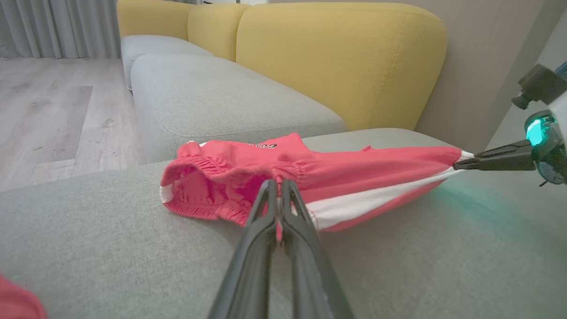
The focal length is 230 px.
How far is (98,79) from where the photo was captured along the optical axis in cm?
187.5

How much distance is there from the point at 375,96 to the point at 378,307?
0.670 metres

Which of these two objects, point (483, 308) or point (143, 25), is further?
point (143, 25)

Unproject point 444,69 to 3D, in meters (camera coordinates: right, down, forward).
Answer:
(0.568, -0.319, 0.819)

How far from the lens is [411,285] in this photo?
191mm

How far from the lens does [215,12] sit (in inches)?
65.41

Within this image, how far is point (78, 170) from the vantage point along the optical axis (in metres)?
0.826

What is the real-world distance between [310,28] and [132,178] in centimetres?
87.5

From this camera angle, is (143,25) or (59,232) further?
(143,25)

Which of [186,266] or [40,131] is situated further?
[40,131]

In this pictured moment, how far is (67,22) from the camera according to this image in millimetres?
2382

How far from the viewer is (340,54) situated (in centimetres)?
79.9

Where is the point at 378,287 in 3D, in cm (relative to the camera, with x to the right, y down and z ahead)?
(7.8, 10.5, 18.4)

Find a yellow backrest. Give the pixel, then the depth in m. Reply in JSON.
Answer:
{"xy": [343, 60], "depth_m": 0.788}

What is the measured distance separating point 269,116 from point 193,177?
0.424 metres

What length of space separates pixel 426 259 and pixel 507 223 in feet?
0.587

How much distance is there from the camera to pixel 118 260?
0.559ft

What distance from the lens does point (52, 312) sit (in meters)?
0.131
